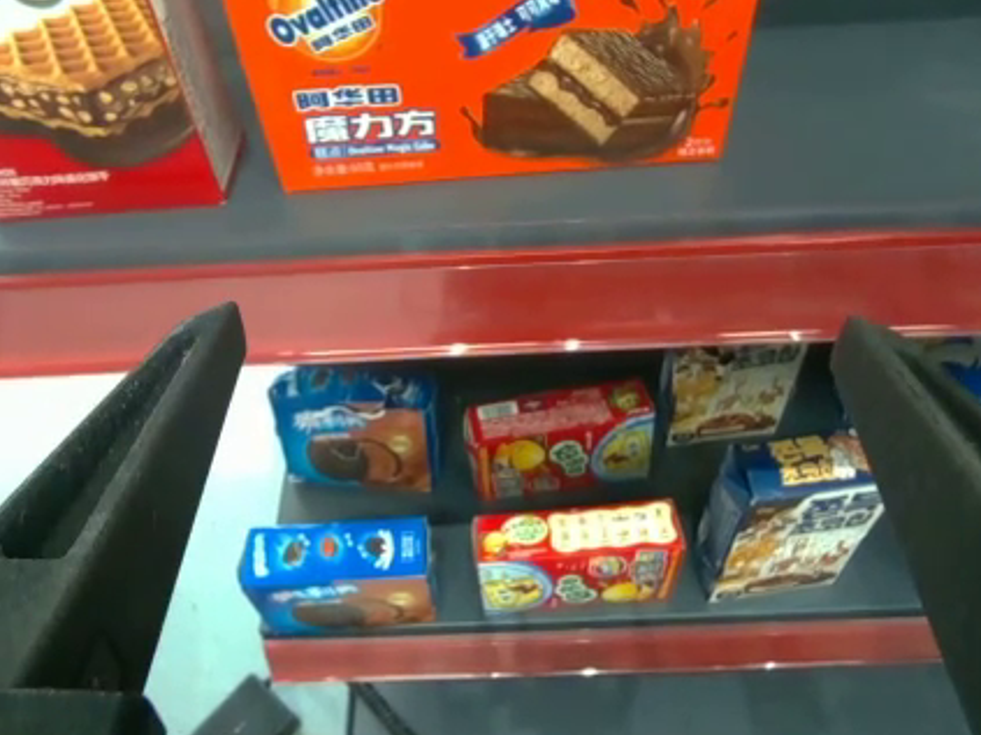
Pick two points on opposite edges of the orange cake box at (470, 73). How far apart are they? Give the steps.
Actual size ~ 15.8 cm
Edges: (246, 73), (740, 73)
Size in the image = 740 - 246 = 494 px
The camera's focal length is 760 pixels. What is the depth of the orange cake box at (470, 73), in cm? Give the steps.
Distance = focal length * actual size / size in the image = 760 * 15.8 / 494 = 24.3 cm
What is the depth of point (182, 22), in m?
0.24
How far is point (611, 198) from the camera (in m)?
0.26
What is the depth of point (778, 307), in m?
0.27
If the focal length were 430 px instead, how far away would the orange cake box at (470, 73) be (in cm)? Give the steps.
Distance = focal length * actual size / size in the image = 430 * 15.8 / 494 = 13.8 cm
